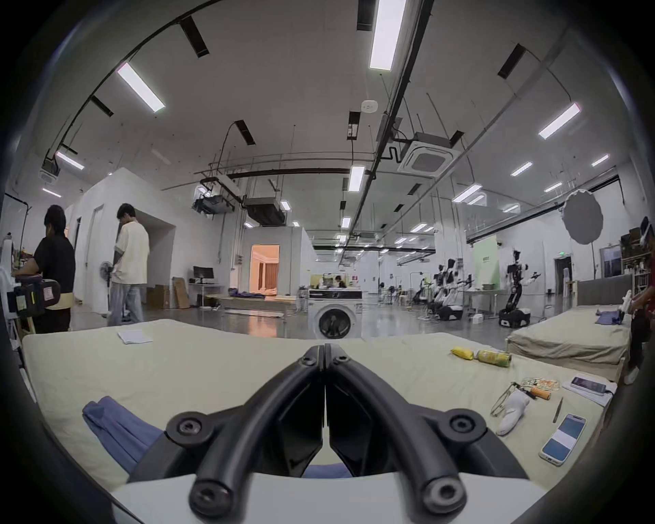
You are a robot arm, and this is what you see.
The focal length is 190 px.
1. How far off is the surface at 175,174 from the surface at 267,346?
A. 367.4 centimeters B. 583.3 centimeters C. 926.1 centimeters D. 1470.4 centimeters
C. 926.1 centimeters
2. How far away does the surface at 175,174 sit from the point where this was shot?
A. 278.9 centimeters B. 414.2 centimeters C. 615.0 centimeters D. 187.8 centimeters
C. 615.0 centimeters
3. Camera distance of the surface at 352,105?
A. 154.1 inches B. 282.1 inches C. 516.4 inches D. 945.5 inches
A. 154.1 inches
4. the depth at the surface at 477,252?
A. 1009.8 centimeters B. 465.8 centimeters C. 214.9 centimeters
B. 465.8 centimeters
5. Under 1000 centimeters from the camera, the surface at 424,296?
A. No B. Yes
B. Yes
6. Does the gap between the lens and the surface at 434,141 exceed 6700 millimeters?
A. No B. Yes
A. No
